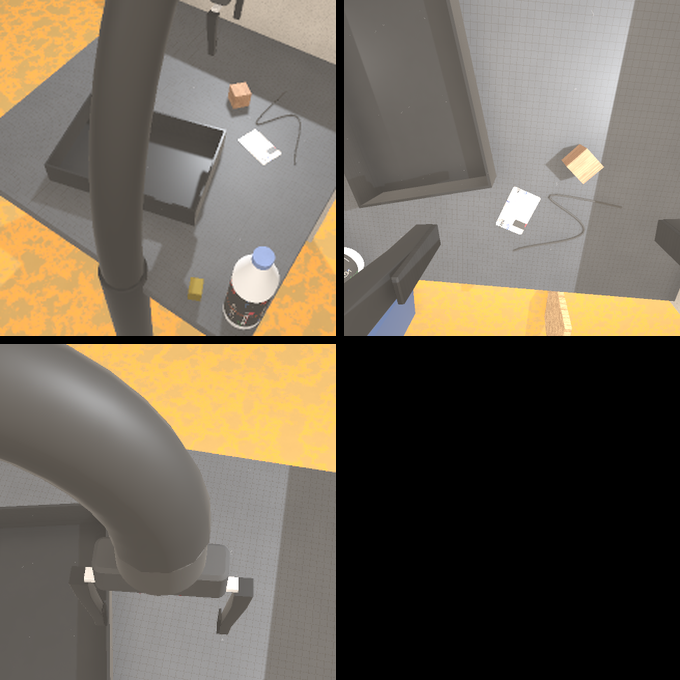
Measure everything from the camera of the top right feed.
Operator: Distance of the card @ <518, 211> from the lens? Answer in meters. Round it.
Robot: Around 0.36 m.
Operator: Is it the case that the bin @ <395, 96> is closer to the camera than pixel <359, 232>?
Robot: Yes.
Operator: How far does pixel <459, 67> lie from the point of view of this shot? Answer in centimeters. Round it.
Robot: Around 30 cm.
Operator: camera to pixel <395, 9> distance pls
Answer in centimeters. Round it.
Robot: Around 28 cm.
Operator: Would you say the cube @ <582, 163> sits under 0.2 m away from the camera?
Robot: No.
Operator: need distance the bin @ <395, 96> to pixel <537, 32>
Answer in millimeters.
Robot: Around 238 mm.
